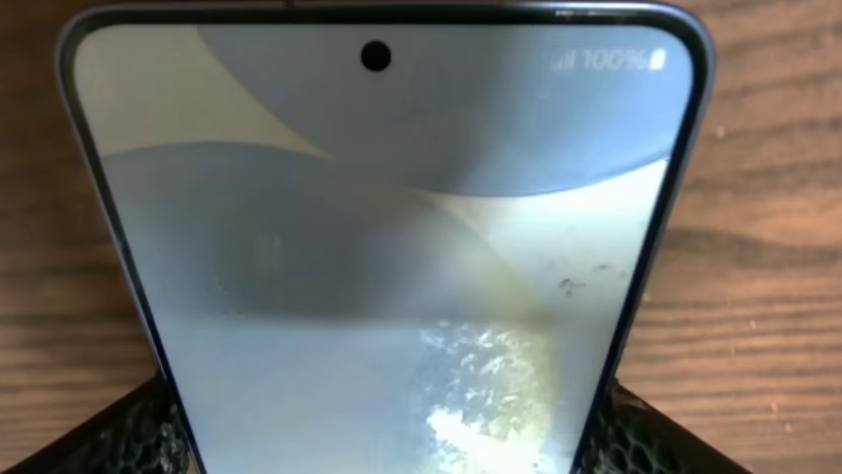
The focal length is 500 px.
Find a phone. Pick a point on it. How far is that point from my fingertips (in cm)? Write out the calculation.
Where the fingertips would meet: at (387, 402), depth ≈ 9.5 cm
Phone: at (386, 170), depth ≈ 6.1 cm
Ahead = object depth - fingertip depth = 6.1 - 9.5 = -3.4 cm
Right of the fingertips ≈ 0.0 cm
Down from the fingertips ≈ -4.1 cm
Total distance = √(ahead² + right² + down²) = √((-3.4)² + 0.0² + (-4.1)²) = 5.3 cm
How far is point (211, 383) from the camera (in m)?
0.08
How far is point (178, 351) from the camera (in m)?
0.08
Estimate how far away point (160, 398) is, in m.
0.08
